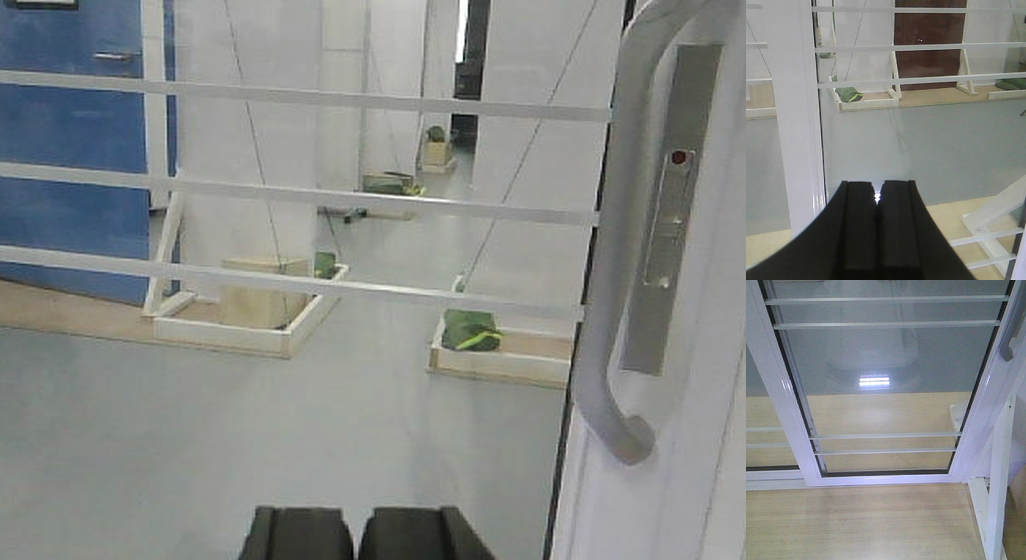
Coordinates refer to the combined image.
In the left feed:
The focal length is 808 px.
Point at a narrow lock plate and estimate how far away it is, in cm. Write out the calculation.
Pixel: (661, 213)
Edge pixels: (639, 372), (699, 44)
Span in the image = √((699 - 639)² + (372 - 44)²) = 333 px
Physical span ≈ 21.3 cm
Distance from the camera = focal length × physical span / span in the image = 808 × 21.3 / 333 = 51.7 cm
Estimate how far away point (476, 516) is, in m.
0.66
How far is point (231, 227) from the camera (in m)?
0.61
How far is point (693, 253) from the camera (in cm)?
54.3
